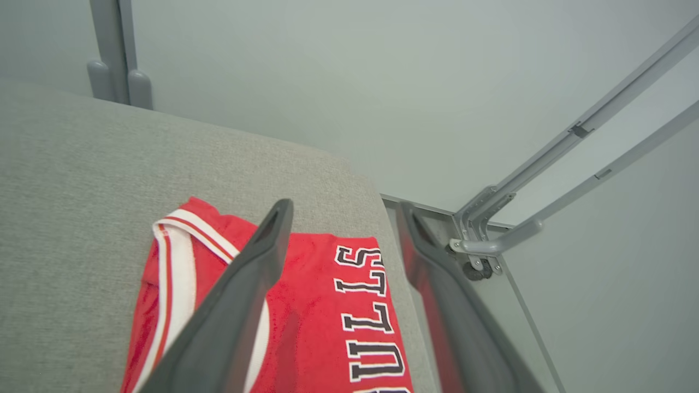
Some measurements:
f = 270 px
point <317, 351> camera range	0.19 meters.
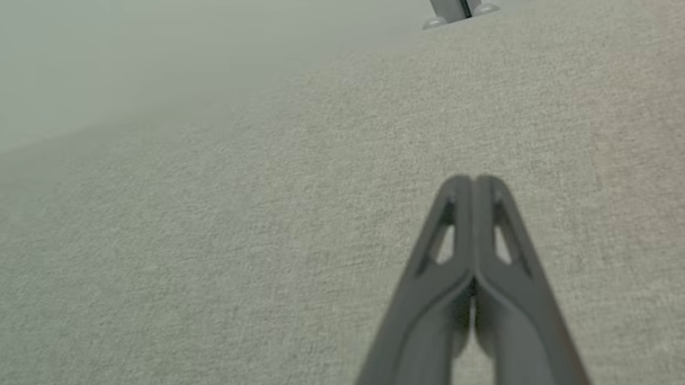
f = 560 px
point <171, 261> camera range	0.32 meters.
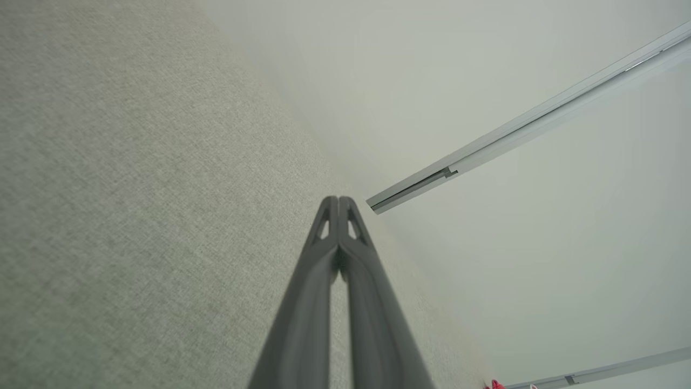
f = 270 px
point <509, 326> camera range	0.93 meters.
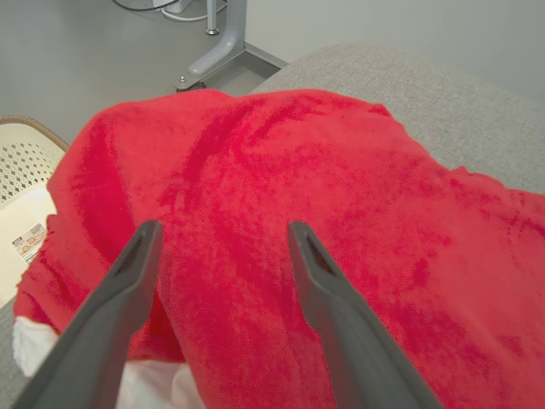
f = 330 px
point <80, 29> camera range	0.97 meters.
